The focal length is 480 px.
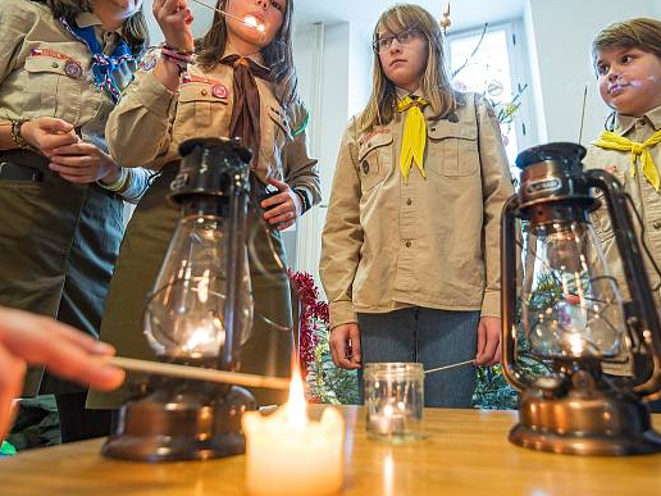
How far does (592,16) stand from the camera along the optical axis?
262cm

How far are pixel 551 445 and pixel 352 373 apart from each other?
1927 mm

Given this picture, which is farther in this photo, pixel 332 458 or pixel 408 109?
pixel 408 109

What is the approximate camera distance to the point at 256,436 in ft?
1.14

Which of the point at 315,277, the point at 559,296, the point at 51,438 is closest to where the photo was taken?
the point at 559,296

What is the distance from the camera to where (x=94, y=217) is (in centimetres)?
113

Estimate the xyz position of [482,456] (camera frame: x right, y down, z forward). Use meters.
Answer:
(0.14, 0.19, 0.45)

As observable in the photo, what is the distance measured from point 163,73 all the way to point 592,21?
2.72 m

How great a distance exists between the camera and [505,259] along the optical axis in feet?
1.90

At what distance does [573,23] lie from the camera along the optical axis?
2649mm

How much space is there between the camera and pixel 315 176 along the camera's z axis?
3.95ft

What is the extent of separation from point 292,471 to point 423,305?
0.82 metres

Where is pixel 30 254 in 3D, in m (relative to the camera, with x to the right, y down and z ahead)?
(-0.59, 0.01, 1.01)

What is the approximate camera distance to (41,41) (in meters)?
1.08

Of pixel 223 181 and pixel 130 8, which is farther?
pixel 130 8

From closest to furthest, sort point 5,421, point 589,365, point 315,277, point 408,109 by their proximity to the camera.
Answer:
point 5,421, point 589,365, point 408,109, point 315,277

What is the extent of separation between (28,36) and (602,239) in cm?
140

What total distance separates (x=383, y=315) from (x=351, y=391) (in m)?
1.28

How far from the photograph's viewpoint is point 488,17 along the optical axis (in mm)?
3258

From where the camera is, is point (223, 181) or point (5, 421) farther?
point (223, 181)

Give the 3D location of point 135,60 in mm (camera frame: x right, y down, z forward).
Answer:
(-518, -503, 1291)

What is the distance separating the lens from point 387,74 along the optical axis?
4.47 ft

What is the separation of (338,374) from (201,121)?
1.65 m
